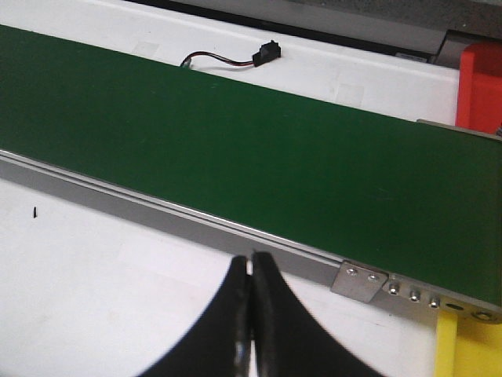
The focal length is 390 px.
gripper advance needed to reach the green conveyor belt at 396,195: 7.6 inches
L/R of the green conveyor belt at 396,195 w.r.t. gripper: right
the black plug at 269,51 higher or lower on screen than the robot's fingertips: higher
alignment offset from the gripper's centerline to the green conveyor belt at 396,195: right 4.5 inches, then down 2.0 inches
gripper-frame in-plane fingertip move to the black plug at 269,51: right 0.8 inches, then up 2.0 inches
